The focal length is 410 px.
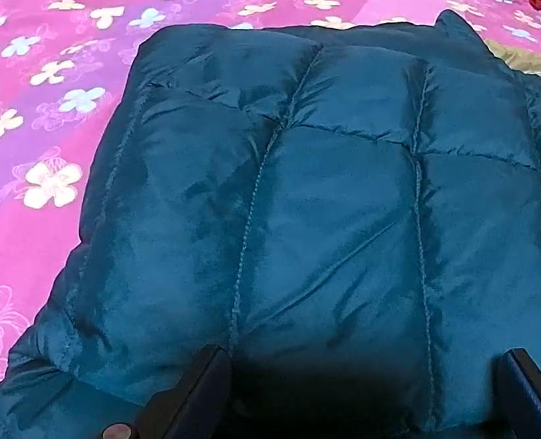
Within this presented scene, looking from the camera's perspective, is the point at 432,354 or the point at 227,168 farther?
the point at 227,168

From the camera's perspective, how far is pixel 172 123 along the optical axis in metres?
0.158

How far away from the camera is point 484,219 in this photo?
13.5cm

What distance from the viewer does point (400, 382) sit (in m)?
0.108

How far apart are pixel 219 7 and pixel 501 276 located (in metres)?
0.377

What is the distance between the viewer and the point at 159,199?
14.0 centimetres

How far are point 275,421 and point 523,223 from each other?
0.113 meters

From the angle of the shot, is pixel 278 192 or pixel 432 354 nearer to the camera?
pixel 432 354

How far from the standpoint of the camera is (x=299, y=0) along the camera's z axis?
0.394m

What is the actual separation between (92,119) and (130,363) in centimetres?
19.4

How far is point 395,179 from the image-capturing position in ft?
0.490

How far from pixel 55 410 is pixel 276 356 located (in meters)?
0.079

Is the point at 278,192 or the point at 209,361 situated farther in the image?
the point at 278,192

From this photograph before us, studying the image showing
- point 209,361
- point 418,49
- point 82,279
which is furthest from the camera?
point 418,49

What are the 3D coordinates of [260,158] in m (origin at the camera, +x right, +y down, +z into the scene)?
(-0.004, -0.023, 0.154)

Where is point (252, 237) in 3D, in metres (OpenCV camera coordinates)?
(-0.006, 0.006, 0.135)

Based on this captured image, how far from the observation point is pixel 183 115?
0.160 m

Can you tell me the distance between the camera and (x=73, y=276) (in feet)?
0.442

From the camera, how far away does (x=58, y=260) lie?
0.182 m

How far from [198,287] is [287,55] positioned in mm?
128

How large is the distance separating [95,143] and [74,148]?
15 millimetres

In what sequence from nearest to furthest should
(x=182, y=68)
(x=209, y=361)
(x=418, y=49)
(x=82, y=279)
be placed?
(x=209, y=361) < (x=82, y=279) < (x=182, y=68) < (x=418, y=49)

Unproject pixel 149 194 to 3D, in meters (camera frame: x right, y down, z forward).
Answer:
(-0.043, -0.009, 0.141)
